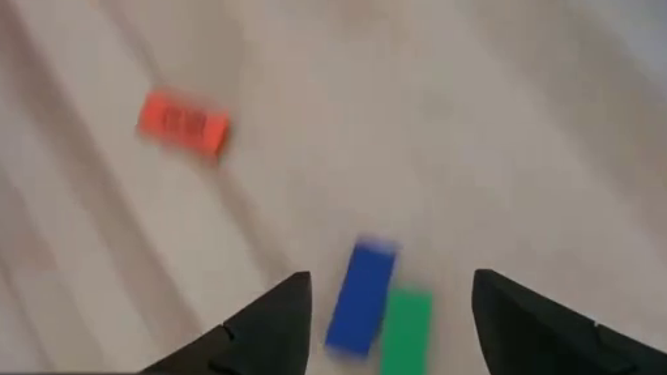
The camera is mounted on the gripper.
the blue eraser at column 362, row 302 from gripper fingertips: 78 mm
the orange-red eraser at column 182, row 123 from gripper fingertips: 147 mm
the small green rectangular eraser at column 405, row 339 from gripper fingertips: 79 mm
